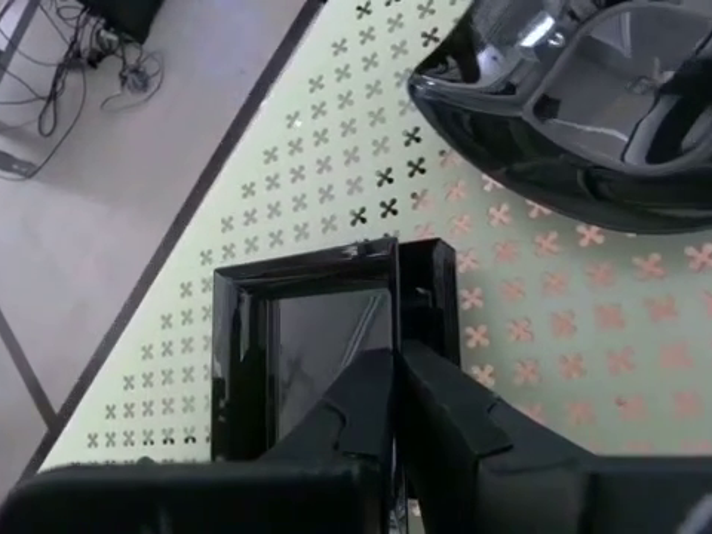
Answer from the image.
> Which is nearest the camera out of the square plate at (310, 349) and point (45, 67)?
the square plate at (310, 349)
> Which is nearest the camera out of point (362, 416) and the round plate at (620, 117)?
point (362, 416)
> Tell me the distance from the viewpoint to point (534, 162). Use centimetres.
around 11.5 centimetres
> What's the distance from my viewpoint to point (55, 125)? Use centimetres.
around 219.4 centimetres
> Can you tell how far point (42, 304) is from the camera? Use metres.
around 1.976 metres
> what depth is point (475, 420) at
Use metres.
around 0.068 metres
